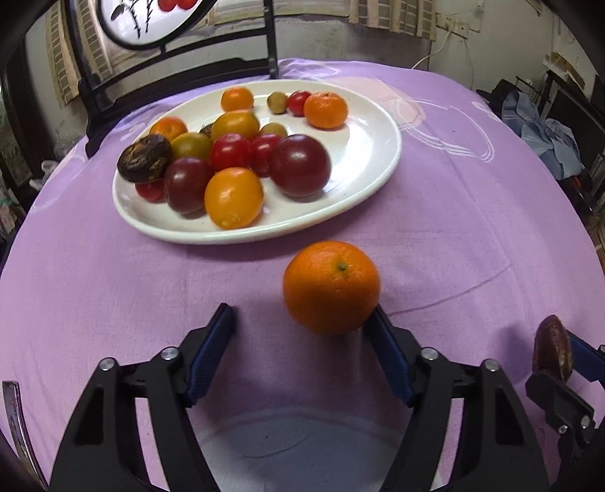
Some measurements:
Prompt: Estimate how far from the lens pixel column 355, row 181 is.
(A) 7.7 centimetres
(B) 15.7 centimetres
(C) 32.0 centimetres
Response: B

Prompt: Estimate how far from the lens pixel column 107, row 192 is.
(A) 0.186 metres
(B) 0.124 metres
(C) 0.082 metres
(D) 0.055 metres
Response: A

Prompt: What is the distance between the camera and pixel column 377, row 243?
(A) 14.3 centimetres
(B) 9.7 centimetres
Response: A

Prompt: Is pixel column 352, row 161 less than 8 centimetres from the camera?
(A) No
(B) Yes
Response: A

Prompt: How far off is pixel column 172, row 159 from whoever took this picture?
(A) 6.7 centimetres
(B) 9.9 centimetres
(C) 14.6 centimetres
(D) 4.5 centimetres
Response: C

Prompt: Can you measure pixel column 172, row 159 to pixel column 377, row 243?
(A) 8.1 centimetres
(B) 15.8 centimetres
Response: B

